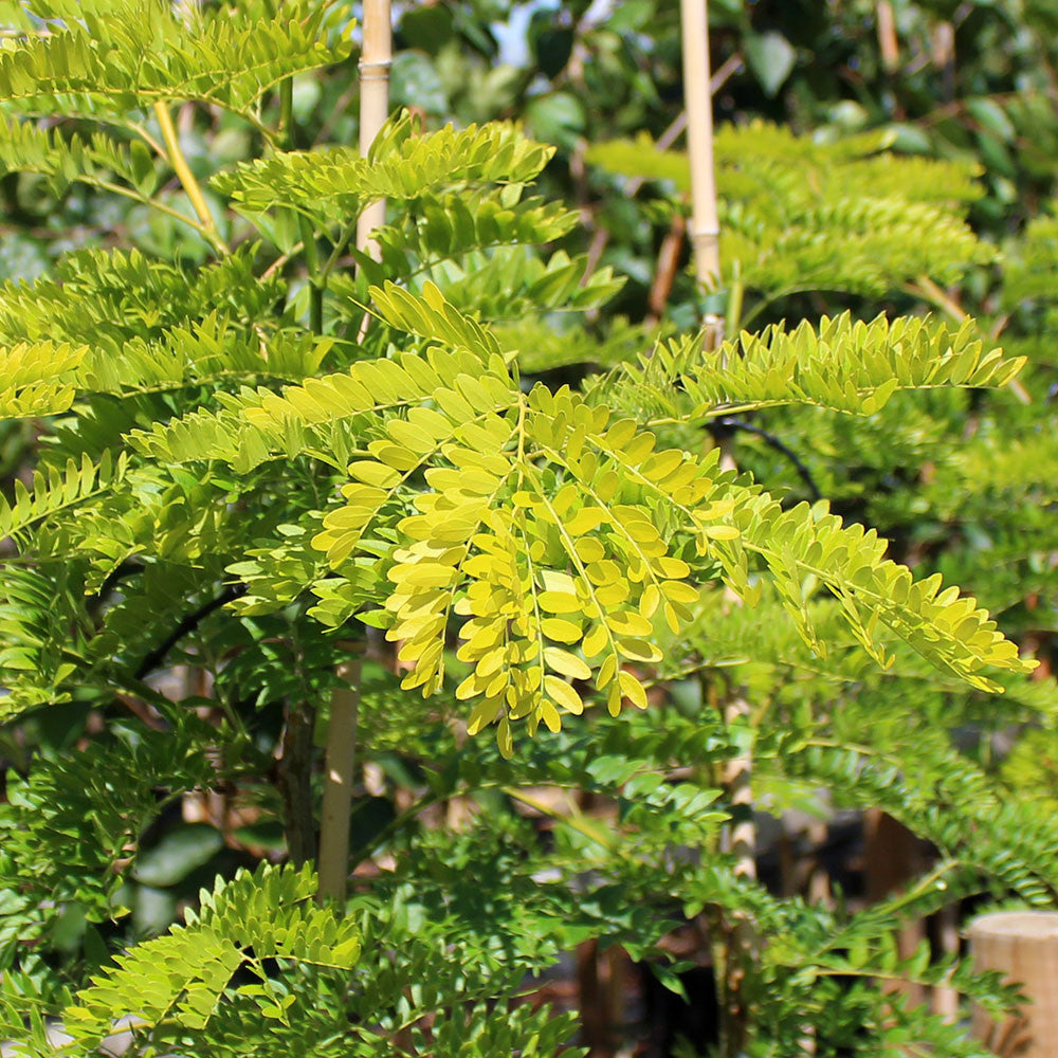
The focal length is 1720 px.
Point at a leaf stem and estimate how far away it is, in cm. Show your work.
Position in the image: (187, 178)
Edge pixels: (156, 103), (221, 253)
Size in pixels = √((221 − 156)² + (253 − 103)²) = 163 px
Actual size ≈ 6.8 cm
Distance = focal length × actual size ÷ size in pixels = 1720 × 6.8 ÷ 163 = 71.8 cm
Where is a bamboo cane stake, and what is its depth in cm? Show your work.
Position in the image: (340, 782)
Edge pixels: (329, 896), (348, 661)
Size in pixels = √((348 − 329)² + (896 − 661)²) = 236 px
Actual size ≈ 9.6 cm
Distance = focal length × actual size ÷ size in pixels = 1720 × 9.6 ÷ 236 = 70.0 cm
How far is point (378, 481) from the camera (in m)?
0.538
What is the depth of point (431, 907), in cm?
70.3
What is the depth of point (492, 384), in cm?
53.7
